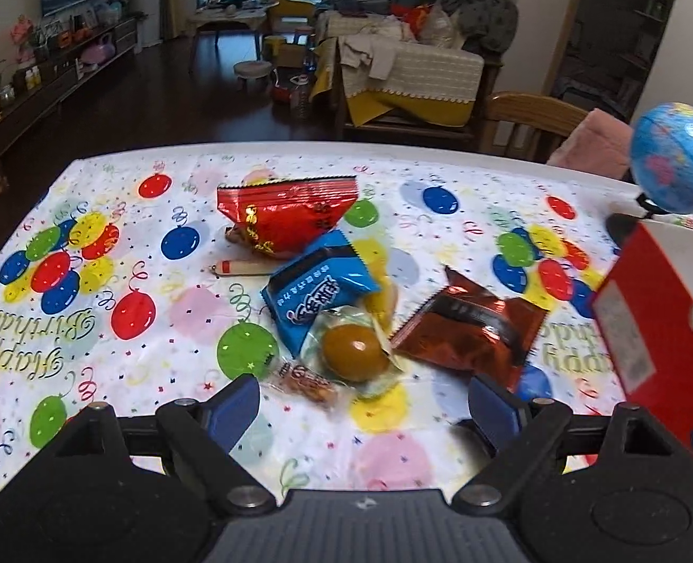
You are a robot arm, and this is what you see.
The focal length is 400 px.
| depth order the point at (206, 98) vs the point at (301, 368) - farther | point at (206, 98) |
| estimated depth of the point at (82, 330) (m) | 0.264 |
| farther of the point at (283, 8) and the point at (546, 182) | point at (283, 8) |
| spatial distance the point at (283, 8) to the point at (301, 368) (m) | 4.365 |
